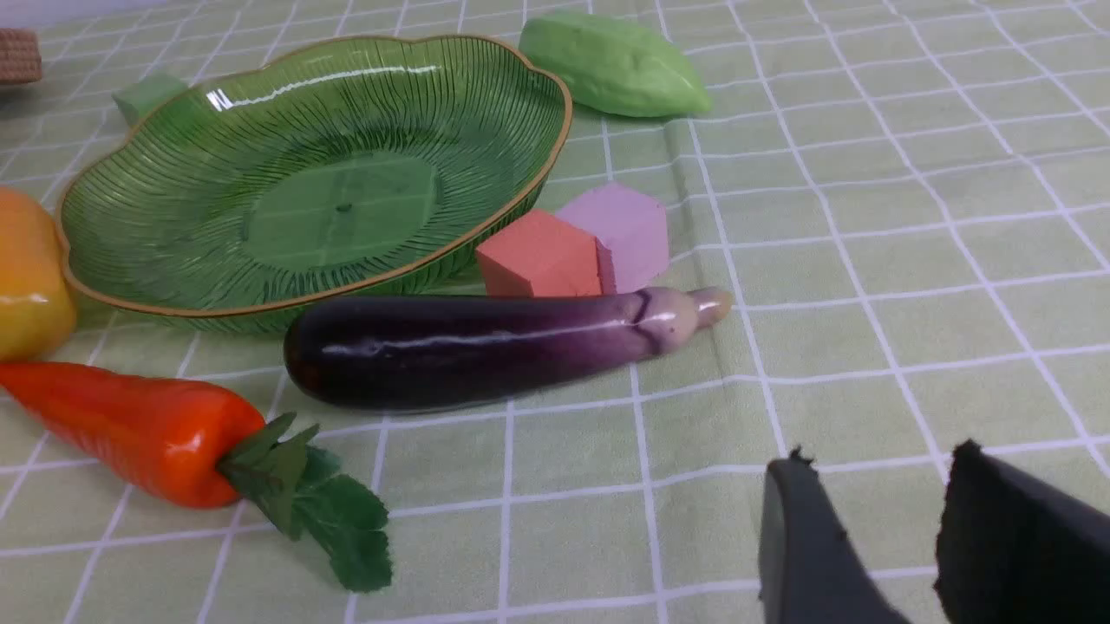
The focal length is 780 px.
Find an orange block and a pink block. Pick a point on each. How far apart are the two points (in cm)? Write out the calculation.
Orange block: pixel (538, 258), depth ≈ 30.7 cm
Pink block: pixel (610, 211), depth ≈ 32.6 cm
Offset in the image plane ≈ 3.6 cm
Depth offset = 32.6 - 30.7 = 1.9 cm
Total distance = √(offset in the image plane² + depth offset²) = √(3.6² + 1.9²) = 4.1 cm
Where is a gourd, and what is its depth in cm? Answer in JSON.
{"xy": [626, 72], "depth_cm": 41.9}
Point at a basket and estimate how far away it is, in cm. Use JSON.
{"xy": [21, 59], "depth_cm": 53.2}
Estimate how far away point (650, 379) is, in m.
0.297
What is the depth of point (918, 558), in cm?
23.1
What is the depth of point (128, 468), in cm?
27.0
